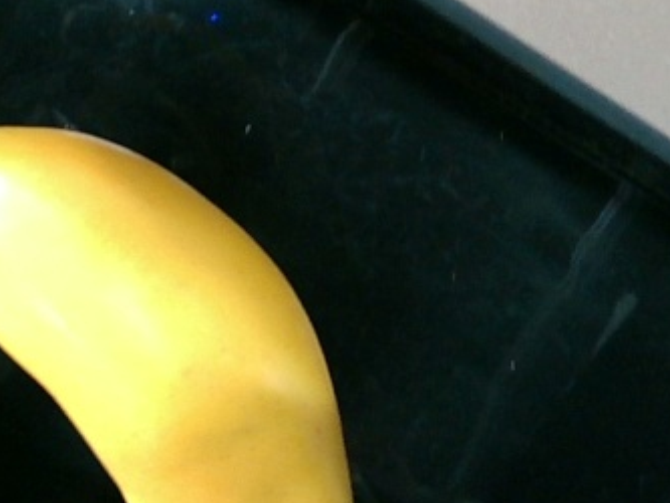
Question: I need the actual distance from point (x=316, y=204) to point (x=393, y=302), not the on-screen one. Measure in m. Tell me briefly.
Answer: That's roughly 0.043 metres.

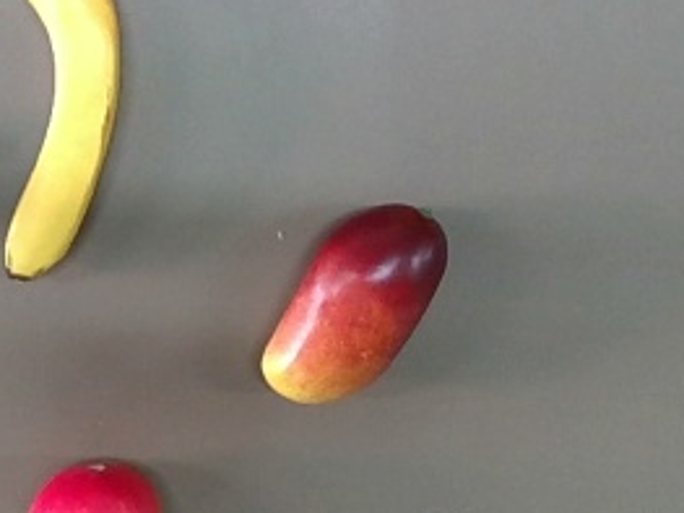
Question: I need the actual distance from point (x=154, y=436) to point (x=635, y=118), not the on-screen one. Measure in m. Tell me briefly.
Answer: That's roughly 0.318 metres.

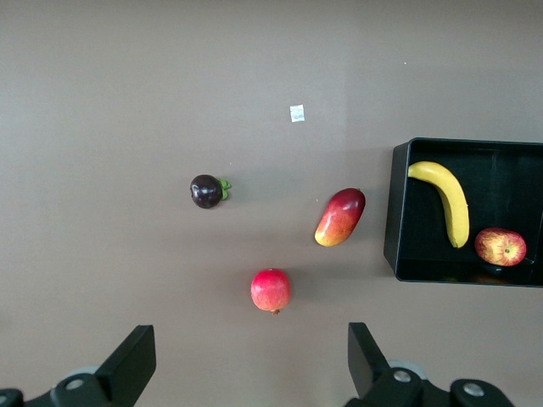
Question: I need the actual distance from point (x=124, y=381) to point (x=397, y=259), not the on-screen one. Measure in m. Tell me briefly.
Answer: That's roughly 0.519 metres.

